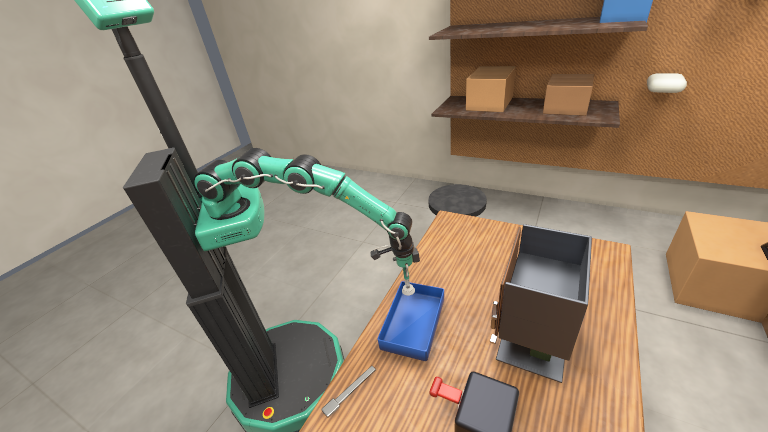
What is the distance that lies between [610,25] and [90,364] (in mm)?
3537

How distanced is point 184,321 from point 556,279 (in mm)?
2288

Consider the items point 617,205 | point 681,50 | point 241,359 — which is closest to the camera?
point 241,359

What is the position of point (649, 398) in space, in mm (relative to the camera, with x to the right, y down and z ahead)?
(1218, 837, 1588)

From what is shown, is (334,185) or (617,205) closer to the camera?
(334,185)

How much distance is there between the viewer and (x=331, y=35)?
3.079 metres

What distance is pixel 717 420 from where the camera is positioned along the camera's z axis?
1.487 m

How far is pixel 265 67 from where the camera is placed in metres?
3.621

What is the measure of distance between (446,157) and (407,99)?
25.00 inches

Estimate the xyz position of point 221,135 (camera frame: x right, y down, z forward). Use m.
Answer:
(-2.143, -1.061, 4.562)

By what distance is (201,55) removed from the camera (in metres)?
4.131

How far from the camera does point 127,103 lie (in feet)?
11.613

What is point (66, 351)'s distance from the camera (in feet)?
7.182

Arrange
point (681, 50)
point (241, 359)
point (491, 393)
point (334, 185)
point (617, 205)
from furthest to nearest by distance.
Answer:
point (617, 205) → point (681, 50) → point (241, 359) → point (334, 185) → point (491, 393)

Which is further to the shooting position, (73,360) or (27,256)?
(27,256)

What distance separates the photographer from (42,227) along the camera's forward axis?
312.4cm

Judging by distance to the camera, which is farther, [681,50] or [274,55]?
[274,55]

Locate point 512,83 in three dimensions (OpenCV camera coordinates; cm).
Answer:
(91.4, -94.2, 246.1)

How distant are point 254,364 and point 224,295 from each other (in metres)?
0.379

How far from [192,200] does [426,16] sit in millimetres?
2297

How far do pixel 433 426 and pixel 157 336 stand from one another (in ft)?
6.735

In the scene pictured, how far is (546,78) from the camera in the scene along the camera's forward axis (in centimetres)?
240.9

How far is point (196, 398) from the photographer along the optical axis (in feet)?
6.014
